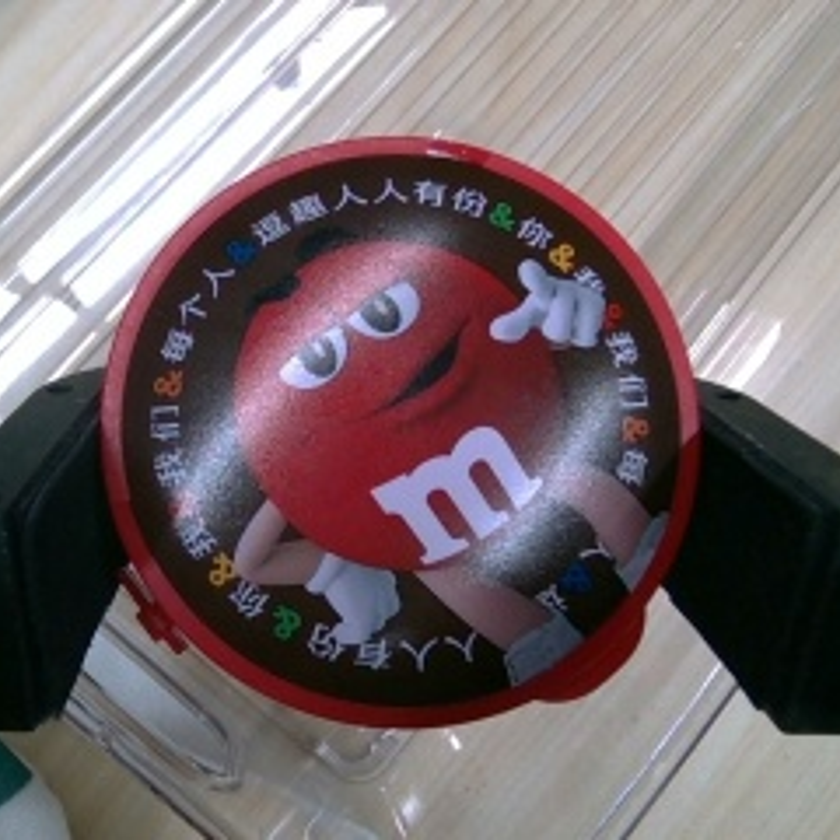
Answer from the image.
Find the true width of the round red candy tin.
around 6.7 cm
